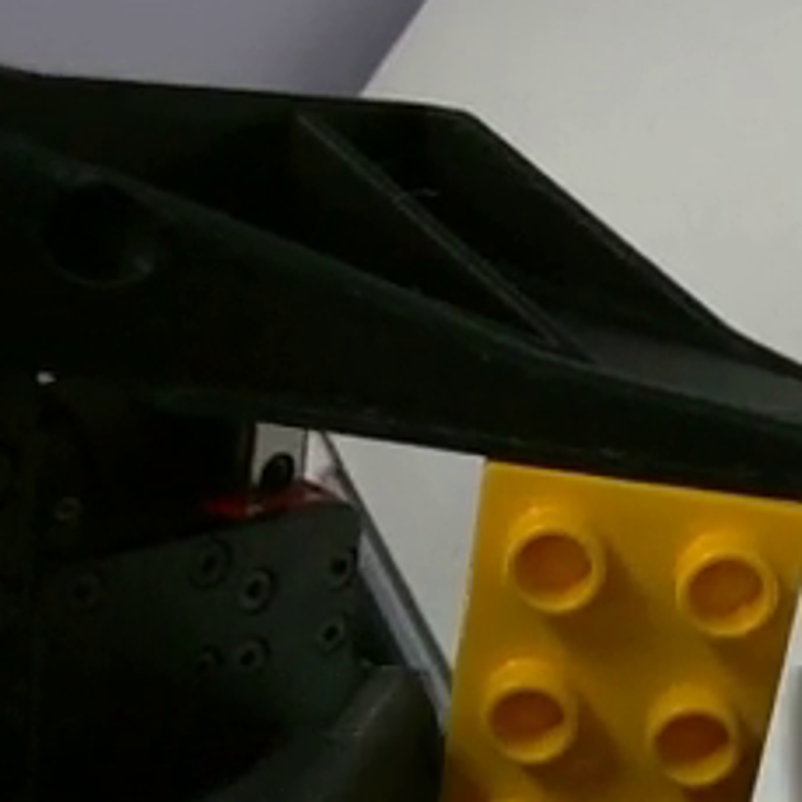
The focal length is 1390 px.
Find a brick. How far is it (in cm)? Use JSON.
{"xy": [604, 740], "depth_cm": 13.7}
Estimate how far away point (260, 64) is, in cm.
67.4
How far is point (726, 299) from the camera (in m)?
0.48
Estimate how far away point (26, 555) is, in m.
0.15
